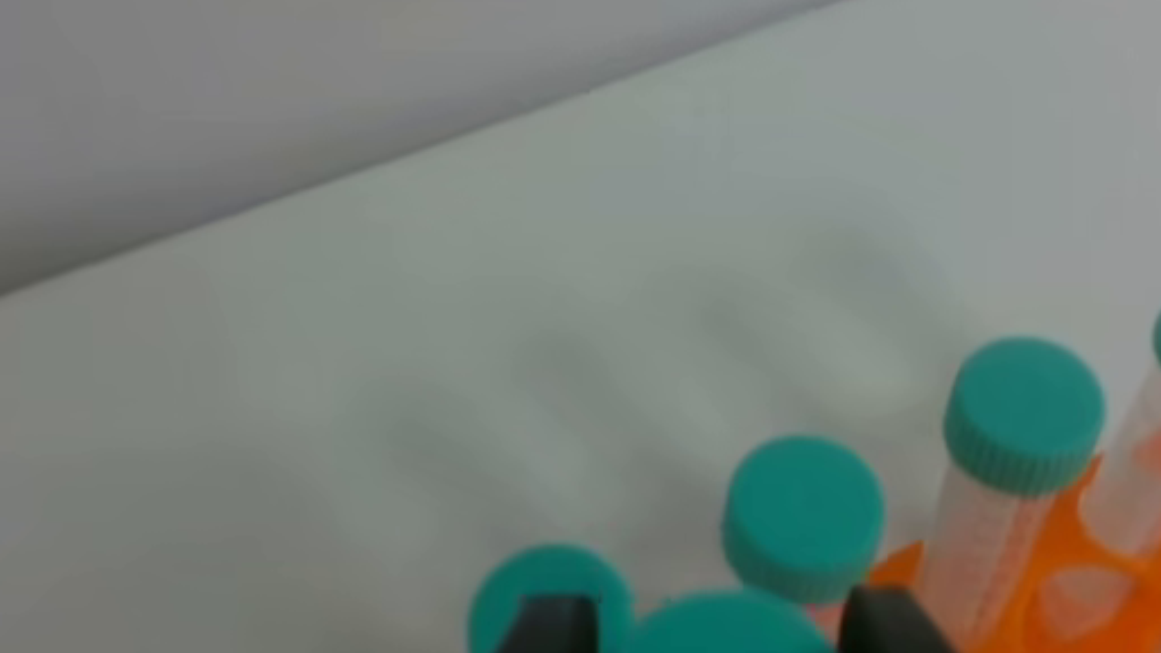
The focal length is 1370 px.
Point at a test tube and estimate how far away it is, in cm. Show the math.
Location: (802, 518)
Edge pixels: (731, 488), (873, 559)
Size in pixels = sqrt((873 - 731)**2 + (559 - 488)**2) = 159 px
Actual size ~ 2.0 cm
Depth = focal length * actual size / size in pixels = 1370 * 2.0 / 159 = 17.2 cm
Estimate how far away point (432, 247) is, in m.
0.344
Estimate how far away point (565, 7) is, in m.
0.371
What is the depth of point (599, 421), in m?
0.315
